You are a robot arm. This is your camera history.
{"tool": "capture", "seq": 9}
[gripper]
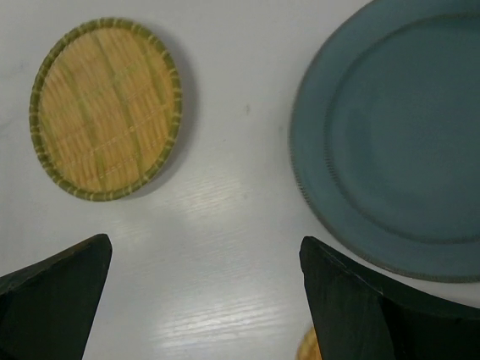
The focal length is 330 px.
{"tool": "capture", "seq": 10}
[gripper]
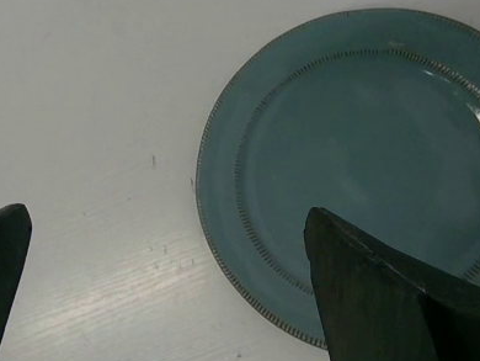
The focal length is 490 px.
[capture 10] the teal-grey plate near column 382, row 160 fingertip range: 21.1 cm
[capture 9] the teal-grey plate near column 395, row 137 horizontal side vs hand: Right
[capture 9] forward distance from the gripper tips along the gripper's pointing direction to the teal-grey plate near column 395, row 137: 12.2 cm
